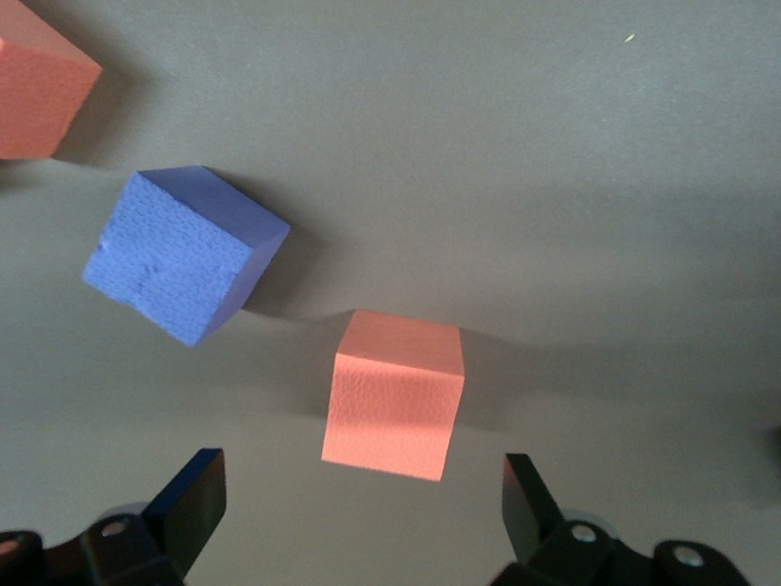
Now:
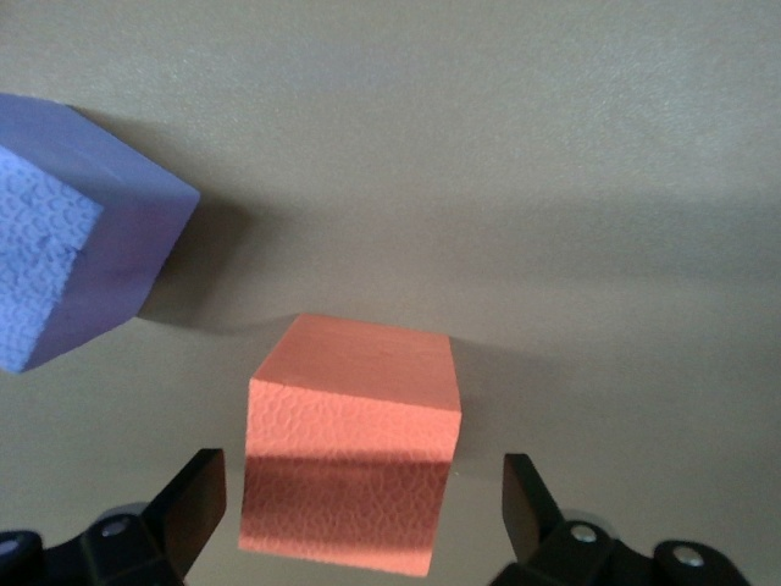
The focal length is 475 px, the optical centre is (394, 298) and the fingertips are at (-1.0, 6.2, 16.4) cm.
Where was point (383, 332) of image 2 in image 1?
[413, 323]
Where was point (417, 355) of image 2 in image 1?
[437, 340]
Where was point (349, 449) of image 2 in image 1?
[394, 398]
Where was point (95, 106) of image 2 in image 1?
[222, 167]
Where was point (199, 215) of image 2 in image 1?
[288, 241]
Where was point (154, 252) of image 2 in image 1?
[261, 267]
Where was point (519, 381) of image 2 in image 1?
[507, 359]
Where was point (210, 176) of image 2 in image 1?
[297, 215]
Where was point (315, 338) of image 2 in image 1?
[370, 327]
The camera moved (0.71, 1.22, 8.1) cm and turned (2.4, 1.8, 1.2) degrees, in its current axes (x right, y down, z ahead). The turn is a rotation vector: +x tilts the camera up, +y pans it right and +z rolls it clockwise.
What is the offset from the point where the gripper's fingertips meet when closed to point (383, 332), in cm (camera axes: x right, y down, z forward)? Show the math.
In image 1: (413, 323)
Lens distortion: small
With the camera's turn undone = (413, 323) rotated by (-2.4, -1.8, -1.2) degrees = (399, 343)
Parallax in x = 399 - 383 = 16 px
Pixels from centre = 399 - 394 = 5 px
Depth = (focal length * move right - pixels from centre * move ahead) / parallax = (475 * 0.71 - 5 * 8.1) / 16 = (337.25 - 40.5) / 16 = 296.75 / 16 = 18.5 cm
Right of the camera = (x - centre x) * depth / focal length = (383 - 394) * 18.5 / 475 = -0.4 cm
Down from the camera = (y - centre y) * depth / focal length = (332 - 298) * 18.5 / 475 = 1.3 cm
Offset = (right, down, depth) - fingertips = (-0.4, 1.3, 18.5) - (-1.0, 6.2, 16.4) = (0.6, -4.9, 2.1) cm
Would closing now pinch that exact spot? no
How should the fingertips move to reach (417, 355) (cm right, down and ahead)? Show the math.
In image 1: (437, 340)
Lens distortion: small
With the camera's turn undone = (437, 340) rotated by (-2.4, -1.8, -1.2) degrees = (423, 359)
Parallax in x = 423 - 417 = 6 px, too small to triangulate
Estimated depth ≈ 16.3 cm
Right of the camera = (x - centre x) * depth / focal length = (417 - 394) * 16.3 / 475 = 0.8 cm
Down from the camera = (y - centre y) * depth / focal length = (355 - 298) * 16.3 / 475 = 2.0 cm
Offset = (right, down, depth) - fingertips = (0.8, 2.0, 16.3) - (-1.0, 6.2, 16.4) = (1.8, -4.2, -0.1) cm
Would closing now pinch that exact spot? no
